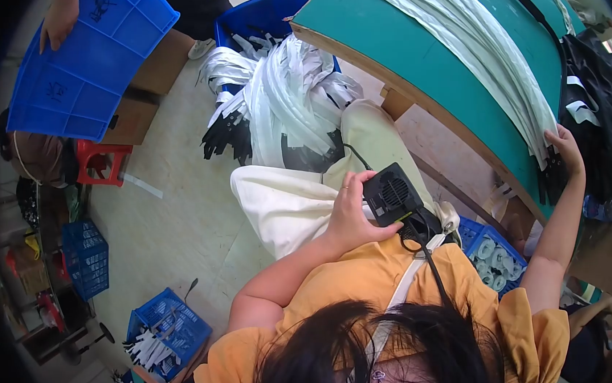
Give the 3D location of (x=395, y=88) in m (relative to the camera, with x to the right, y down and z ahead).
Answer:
(0.171, -0.201, 0.373)

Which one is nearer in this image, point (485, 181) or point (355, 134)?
point (355, 134)

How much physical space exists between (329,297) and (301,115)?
0.463 meters

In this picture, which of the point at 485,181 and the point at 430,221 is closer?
the point at 430,221

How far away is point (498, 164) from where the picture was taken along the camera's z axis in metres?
0.328

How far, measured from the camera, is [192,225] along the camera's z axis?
1.196 m

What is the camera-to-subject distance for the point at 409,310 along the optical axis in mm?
165

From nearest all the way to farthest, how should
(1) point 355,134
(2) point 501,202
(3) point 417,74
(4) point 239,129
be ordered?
(3) point 417,74
(1) point 355,134
(4) point 239,129
(2) point 501,202

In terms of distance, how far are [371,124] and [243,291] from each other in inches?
16.97

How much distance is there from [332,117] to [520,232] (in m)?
1.181

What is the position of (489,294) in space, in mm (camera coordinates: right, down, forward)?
(209, 121, 170)

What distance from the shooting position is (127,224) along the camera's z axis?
139.6 centimetres

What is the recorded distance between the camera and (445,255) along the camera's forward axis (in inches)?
8.78

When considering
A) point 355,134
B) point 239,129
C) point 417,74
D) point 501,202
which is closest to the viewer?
point 417,74

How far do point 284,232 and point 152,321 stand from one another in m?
1.254

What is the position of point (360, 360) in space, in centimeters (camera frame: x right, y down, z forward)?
(4.7, 15.6, 15.8)

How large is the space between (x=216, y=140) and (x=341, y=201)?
54.0 cm

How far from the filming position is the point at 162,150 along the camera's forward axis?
3.892ft

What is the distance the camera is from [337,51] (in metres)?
0.361

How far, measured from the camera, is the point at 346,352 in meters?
0.167

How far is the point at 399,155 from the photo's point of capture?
17.92 inches

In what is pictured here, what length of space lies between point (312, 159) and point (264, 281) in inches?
16.33

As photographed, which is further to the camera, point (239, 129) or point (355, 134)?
point (239, 129)
